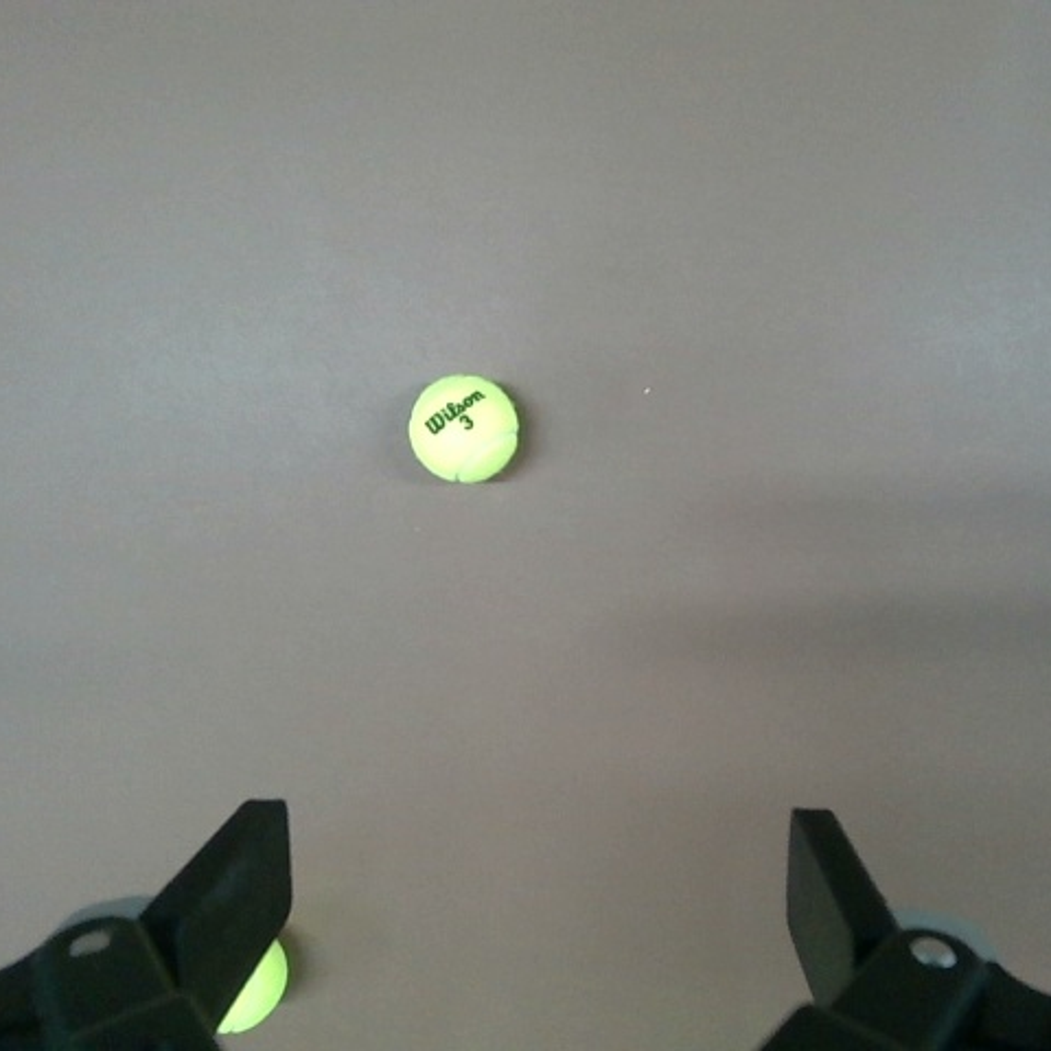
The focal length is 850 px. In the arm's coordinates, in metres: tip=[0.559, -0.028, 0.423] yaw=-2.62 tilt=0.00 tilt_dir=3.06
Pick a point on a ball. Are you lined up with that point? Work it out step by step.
Ball: pixel (467, 430)
Where the gripper would land: (578, 569)
Error right in the picture ≈ -0.065 m
Error up in the picture ≈ 0.095 m
Picture right, in the arm's axes = (cos(yaw), sin(yaw)) = (cos(-2.62), sin(-2.62)) = (-0.867, -0.498)
Picture up, in the arm's axes = (-sin(yaw), cos(yaw)) = (0.498, -0.867)
Move = error right * picture right + error up * picture up = -0.065 * (-0.867, -0.498) + 0.095 * (0.498, -0.867) = (0.104, -0.050) m
Target = tip + move = (0.559, -0.028) + (0.104, -0.050) = (0.663, -0.078) m
Distance to move = sqrt(0.104^2 + (-0.050)^2) = 0.115 m
Lined up (within 0.02 m)? 0.115 >= 0.02, so no
